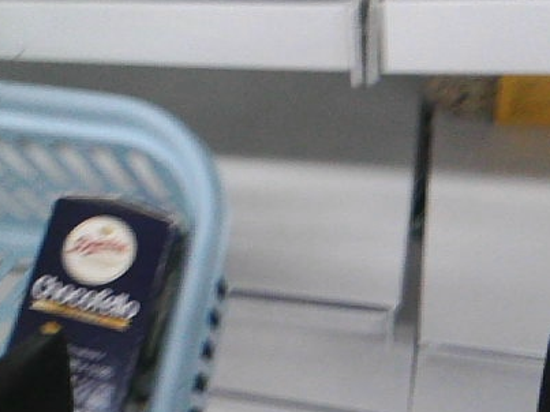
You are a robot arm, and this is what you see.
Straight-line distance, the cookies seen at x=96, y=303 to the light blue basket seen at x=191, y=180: 6 centimeters.
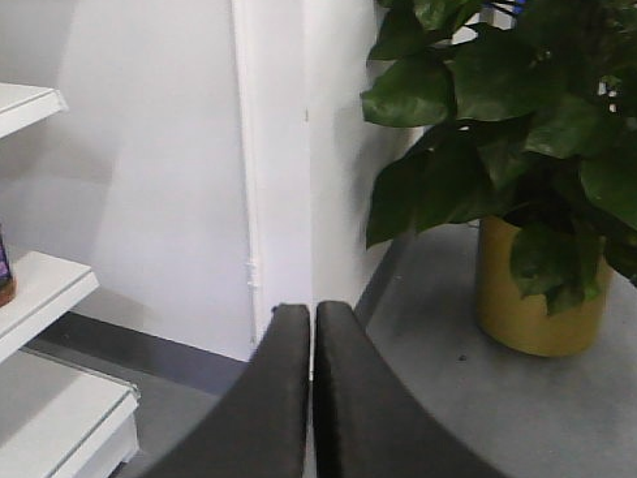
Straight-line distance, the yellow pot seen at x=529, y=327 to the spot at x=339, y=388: 153 centimeters.
